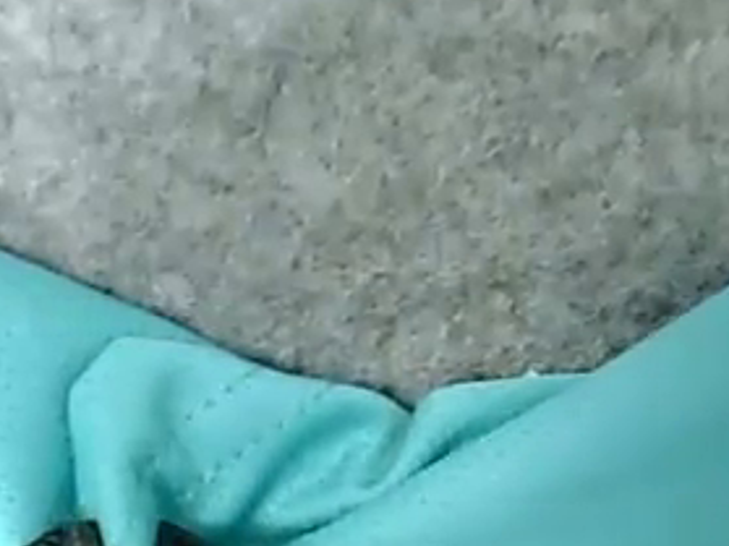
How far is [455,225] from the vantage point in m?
0.129

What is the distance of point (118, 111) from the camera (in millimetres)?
120

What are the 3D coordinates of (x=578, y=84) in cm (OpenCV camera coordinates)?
(2.1, -1.9, 12.7)

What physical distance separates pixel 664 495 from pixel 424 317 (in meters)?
0.030

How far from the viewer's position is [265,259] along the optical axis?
0.415 ft

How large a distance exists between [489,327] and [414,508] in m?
0.021

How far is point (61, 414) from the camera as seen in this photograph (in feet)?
0.398

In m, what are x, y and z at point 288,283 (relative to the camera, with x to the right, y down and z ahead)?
(-0.008, 0.001, 0.128)

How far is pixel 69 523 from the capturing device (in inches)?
4.84

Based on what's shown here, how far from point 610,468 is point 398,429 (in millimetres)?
22

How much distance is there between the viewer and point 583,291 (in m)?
0.133

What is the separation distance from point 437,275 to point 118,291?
0.034m

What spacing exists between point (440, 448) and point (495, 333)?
1.4 cm

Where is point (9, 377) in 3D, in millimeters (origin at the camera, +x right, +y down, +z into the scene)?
(-36, 11, 119)

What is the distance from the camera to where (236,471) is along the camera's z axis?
12.4cm

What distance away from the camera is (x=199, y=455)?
0.406ft

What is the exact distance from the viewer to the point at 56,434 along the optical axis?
0.398ft

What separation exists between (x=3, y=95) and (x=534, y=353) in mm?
62
